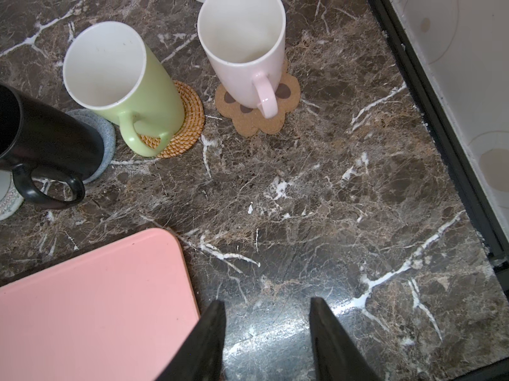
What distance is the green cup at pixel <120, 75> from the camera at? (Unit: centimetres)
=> 25.6
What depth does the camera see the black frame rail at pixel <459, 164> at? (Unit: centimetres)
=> 27.4
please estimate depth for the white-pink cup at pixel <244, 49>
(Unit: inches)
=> 10.1
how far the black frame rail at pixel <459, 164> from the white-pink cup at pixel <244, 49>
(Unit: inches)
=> 12.5
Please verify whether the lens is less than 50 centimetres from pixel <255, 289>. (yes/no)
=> Yes
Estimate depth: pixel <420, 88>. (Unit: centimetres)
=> 29.2
